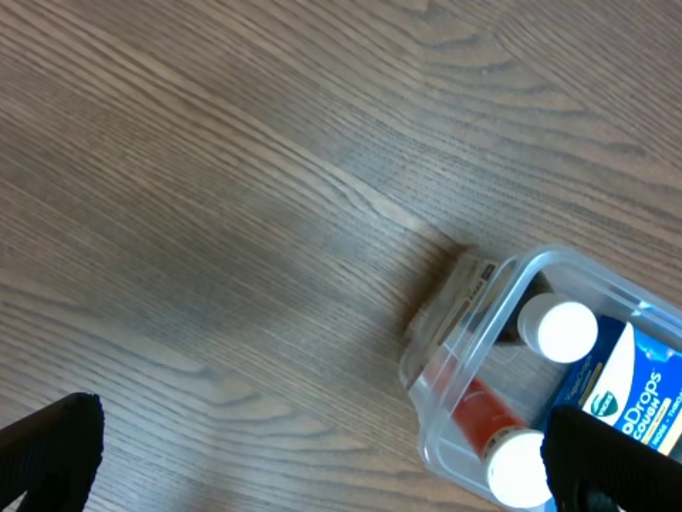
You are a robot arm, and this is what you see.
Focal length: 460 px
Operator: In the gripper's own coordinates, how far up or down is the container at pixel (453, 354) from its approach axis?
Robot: 8.2 cm down
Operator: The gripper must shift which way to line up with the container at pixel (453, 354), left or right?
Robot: right
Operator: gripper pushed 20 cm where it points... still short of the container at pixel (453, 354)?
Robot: no
